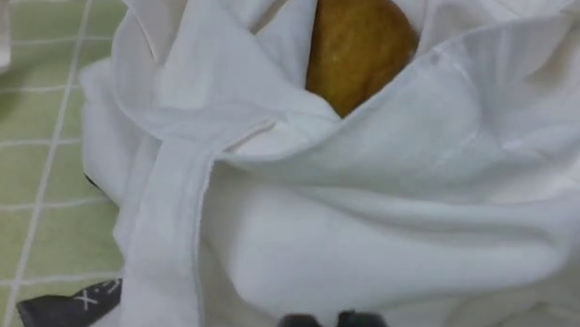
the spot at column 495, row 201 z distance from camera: 241 mm.
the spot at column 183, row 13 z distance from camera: 339 mm.
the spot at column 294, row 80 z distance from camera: 280 mm.
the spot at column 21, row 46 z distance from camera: 421 mm.
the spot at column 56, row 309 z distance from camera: 291 mm.
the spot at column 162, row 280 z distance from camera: 251 mm.
